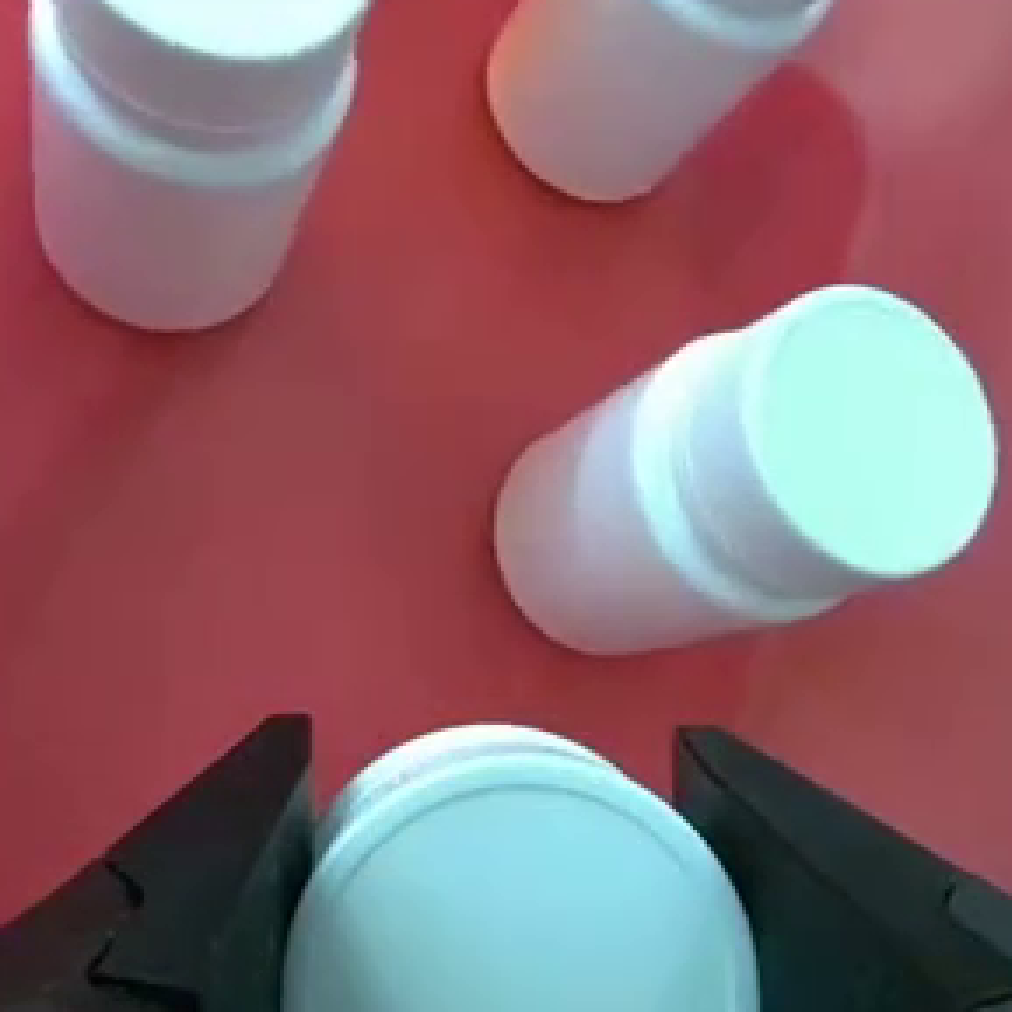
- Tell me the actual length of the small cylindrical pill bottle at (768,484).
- approx. 0.076 m
